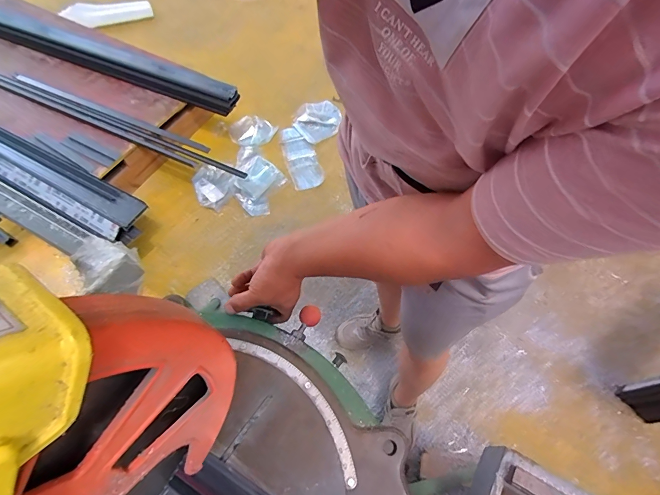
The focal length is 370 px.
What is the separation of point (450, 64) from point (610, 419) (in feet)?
4.349

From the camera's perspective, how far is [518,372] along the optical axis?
3.918ft

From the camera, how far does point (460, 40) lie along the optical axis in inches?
9.03

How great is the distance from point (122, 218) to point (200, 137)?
0.618 meters

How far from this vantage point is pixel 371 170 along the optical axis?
0.454 metres

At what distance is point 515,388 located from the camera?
117.2 cm

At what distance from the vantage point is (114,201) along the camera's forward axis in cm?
127.4

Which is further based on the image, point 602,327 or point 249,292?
point 602,327

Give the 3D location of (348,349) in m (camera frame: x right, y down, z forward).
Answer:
(0.063, 0.336, 1.231)

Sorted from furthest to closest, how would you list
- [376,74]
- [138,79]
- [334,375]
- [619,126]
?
[138,79] > [334,375] > [376,74] > [619,126]

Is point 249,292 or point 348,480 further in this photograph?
point 249,292

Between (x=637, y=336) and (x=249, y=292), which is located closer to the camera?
(x=249, y=292)

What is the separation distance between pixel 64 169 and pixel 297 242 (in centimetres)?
127.3

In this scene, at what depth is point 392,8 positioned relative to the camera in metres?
0.269

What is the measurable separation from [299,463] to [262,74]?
1.854m

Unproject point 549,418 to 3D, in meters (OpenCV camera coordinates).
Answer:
(0.675, 0.526, 1.124)

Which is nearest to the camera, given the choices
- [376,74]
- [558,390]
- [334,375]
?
[376,74]

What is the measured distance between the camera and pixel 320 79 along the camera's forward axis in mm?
1857

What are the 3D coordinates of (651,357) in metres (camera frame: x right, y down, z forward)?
(1.028, 0.352, 1.155)

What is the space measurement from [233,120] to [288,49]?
1.668ft

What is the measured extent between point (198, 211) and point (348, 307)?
72.9 cm

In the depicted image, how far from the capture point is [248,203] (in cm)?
151.5

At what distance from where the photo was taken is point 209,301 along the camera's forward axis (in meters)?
1.262
